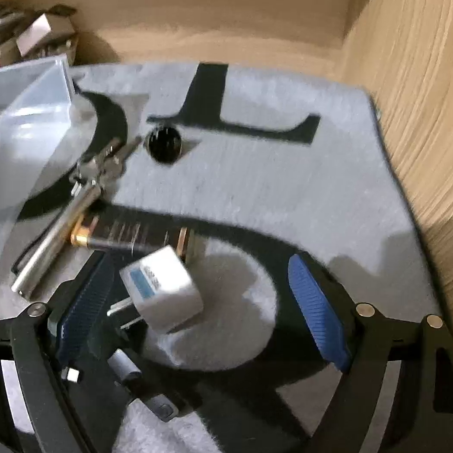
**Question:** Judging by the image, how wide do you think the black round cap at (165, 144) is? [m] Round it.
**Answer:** Side to side, the width of the black round cap at (165, 144) is about 0.03 m.

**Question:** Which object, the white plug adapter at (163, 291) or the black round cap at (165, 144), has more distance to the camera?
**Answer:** Between the white plug adapter at (163, 291) and the black round cap at (165, 144), the greater distance from the camera belongs to the black round cap.

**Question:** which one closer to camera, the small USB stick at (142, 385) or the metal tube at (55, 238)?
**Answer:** For the small USB stick at (142, 385) versus the metal tube at (55, 238), closer to the camera is the small USB stick.

